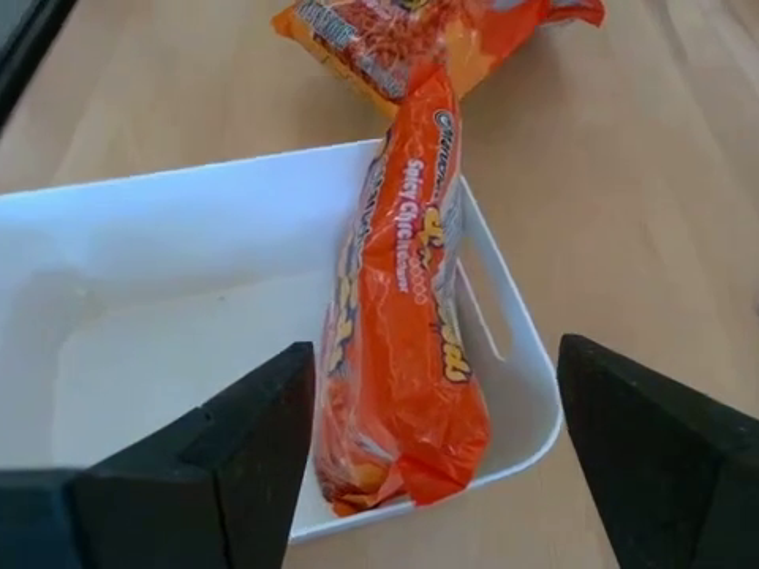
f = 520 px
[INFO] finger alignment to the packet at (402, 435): 0.6 centimetres left; 2.3 centimetres down
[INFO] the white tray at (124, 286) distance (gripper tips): 19.5 centimetres
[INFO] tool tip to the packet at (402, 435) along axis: 1.0 centimetres
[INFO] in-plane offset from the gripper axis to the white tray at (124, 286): 13.6 centimetres left; 3.2 centimetres down
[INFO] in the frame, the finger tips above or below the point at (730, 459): above
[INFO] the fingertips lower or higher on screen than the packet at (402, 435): higher
